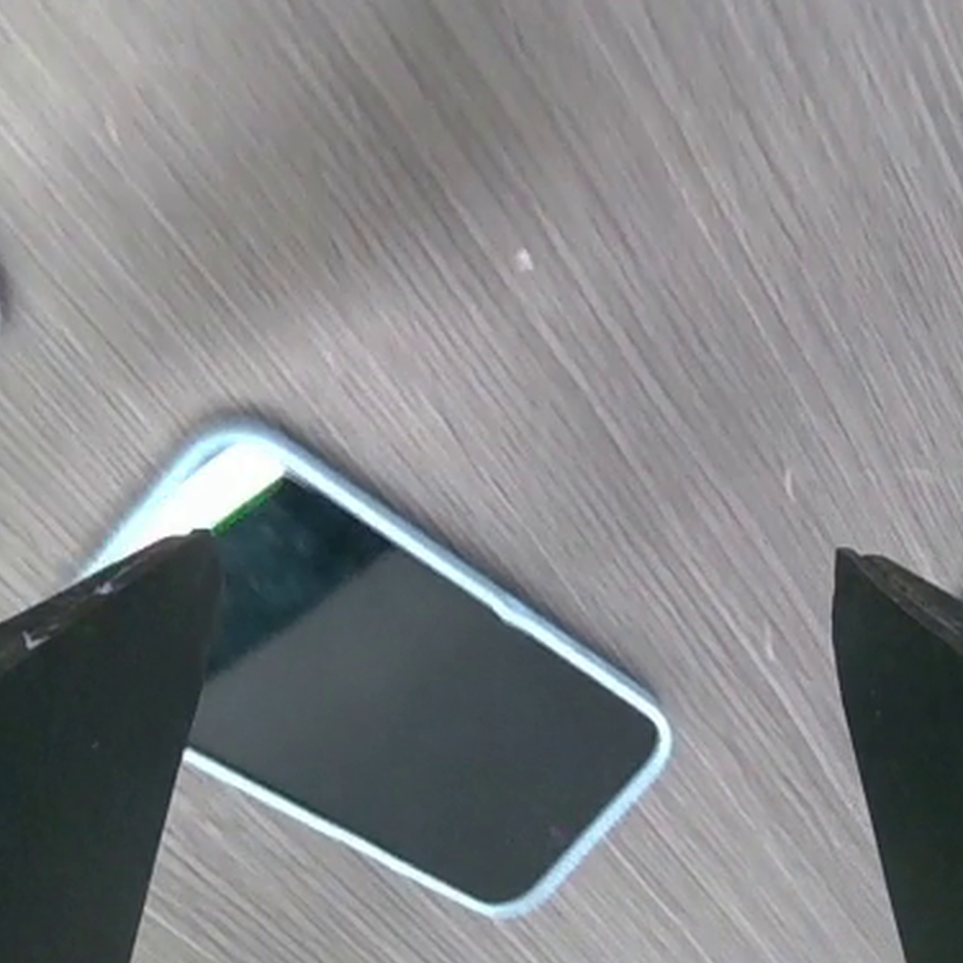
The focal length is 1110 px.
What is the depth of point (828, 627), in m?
0.316
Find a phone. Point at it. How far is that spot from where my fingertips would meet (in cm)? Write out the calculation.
Where the fingertips would meet: pixel (517, 563), depth: about 14.9 cm
Phone: pixel (417, 717), depth: about 27.7 cm
Forward = object depth - fingertip depth = 27.7 - 14.9 = 12.8 cm
Right of the fingertips: about -2.8 cm
Down from the fingertips: about 5.3 cm
Straight-line distance = sqrt(forward^2 + right^2 + down^2) = sqrt(12.8^2 + (-2.8)^2 + 5.3^2) = 14.1 cm
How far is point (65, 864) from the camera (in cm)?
10.4
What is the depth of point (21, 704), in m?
0.095
